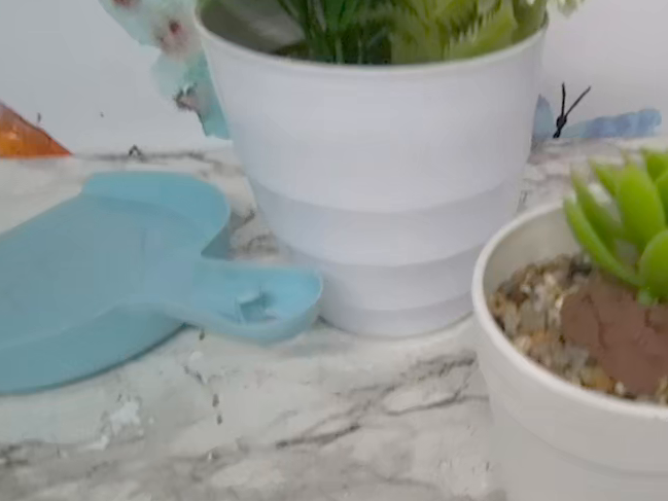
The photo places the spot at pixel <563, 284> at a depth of 7.7 inches.
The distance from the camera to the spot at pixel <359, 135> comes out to 9.5 inches.
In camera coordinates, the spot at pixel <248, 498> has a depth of 9.6 inches.
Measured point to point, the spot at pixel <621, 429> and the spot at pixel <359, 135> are 5.2 inches apart.
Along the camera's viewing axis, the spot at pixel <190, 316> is 11.0 inches out.
